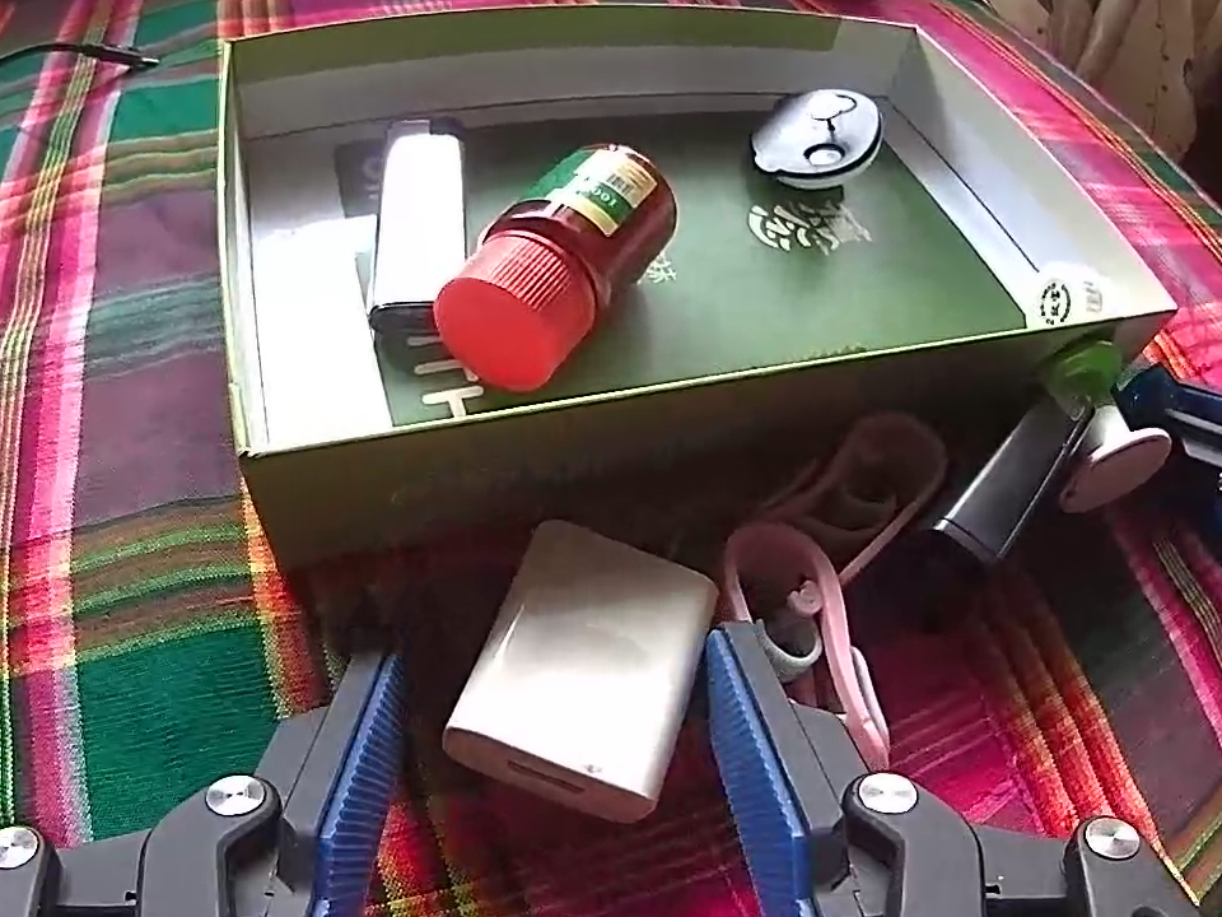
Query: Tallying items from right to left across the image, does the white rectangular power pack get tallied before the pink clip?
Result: no
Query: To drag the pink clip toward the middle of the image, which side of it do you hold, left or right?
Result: left
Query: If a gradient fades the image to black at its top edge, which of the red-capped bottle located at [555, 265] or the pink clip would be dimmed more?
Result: the red-capped bottle
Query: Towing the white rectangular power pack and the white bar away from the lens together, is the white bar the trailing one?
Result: no
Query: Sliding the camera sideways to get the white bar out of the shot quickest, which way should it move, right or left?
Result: right
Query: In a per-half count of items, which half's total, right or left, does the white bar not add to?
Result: right
